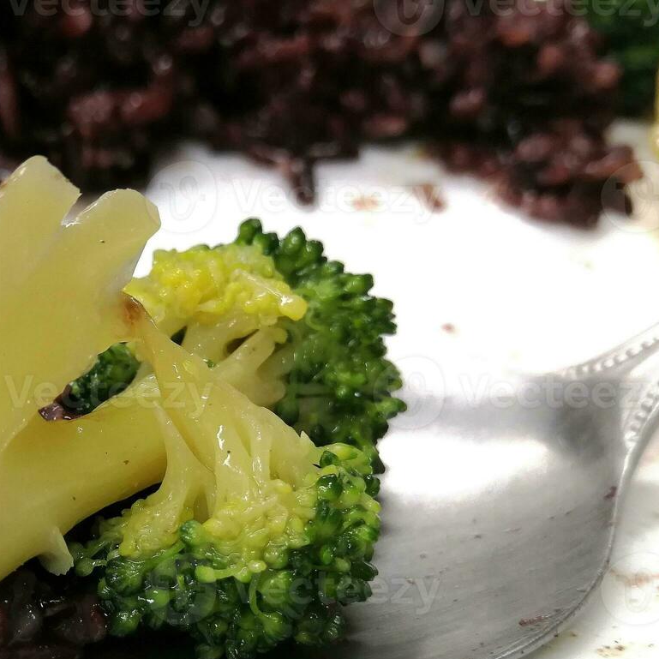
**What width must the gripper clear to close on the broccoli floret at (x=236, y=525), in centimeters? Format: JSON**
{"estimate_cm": 2.2}

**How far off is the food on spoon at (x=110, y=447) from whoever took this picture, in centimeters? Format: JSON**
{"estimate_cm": 11.4}

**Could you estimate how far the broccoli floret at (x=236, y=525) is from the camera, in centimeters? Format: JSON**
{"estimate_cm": 11.1}

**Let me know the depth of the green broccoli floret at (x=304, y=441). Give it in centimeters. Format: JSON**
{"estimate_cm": 11.7}

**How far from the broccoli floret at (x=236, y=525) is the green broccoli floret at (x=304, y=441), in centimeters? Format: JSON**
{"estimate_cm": 1.0}

